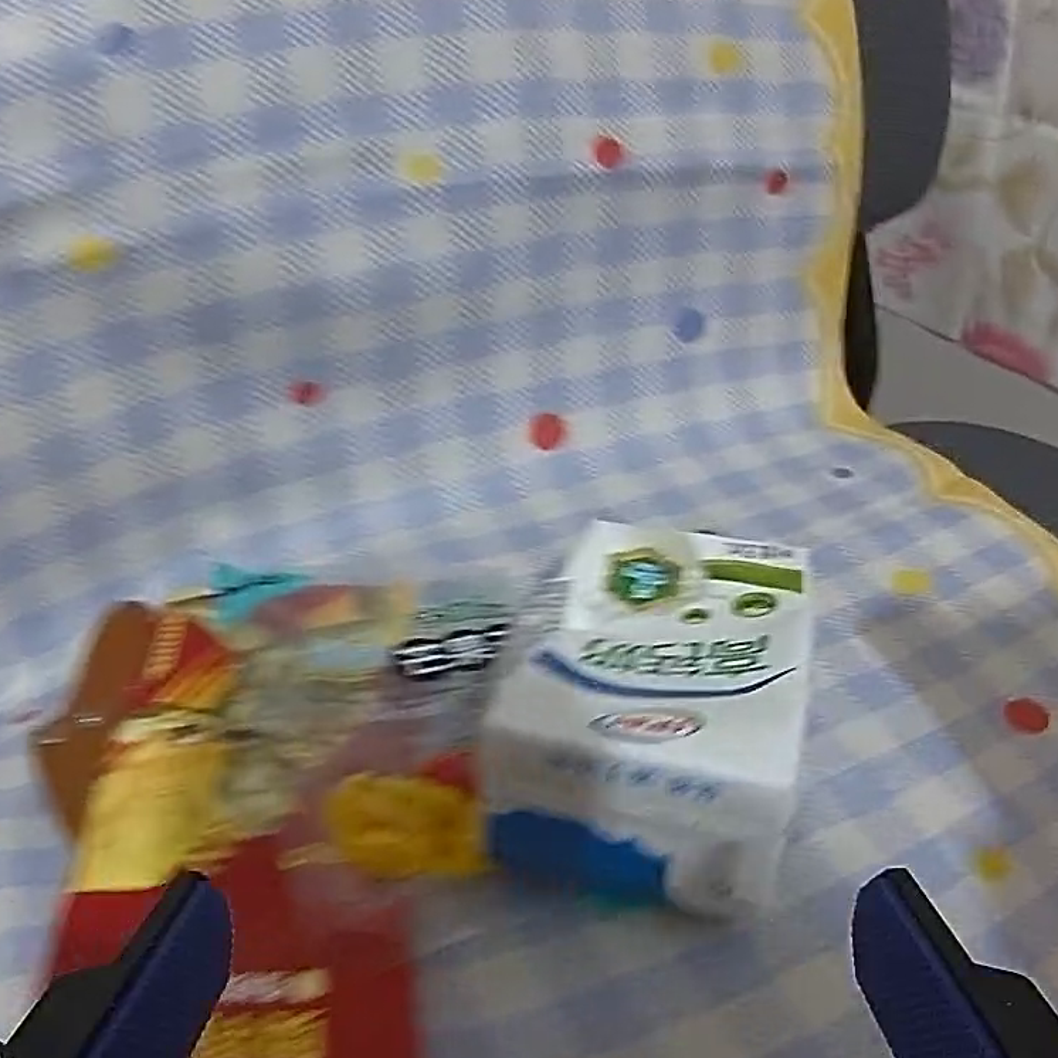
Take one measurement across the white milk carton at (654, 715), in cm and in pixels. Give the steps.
Real span ≈ 6.4 cm
Endpoints: (493, 690), (802, 738)
Apparent span = √((802 - 493)² + (738 - 690)²) = 313 px
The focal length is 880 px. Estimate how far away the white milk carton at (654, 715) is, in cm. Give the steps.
Depth = focal length · real span / apparent span = 880 · 6.4 / 313 = 18.0 cm
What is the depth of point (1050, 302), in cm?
49.6
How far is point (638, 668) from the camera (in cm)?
19.0
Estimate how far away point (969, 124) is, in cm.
47.1
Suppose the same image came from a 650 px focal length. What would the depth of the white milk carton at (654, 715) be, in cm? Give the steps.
Depth = focal length · real span / apparent span = 650 · 6.4 / 313 = 13.3 cm
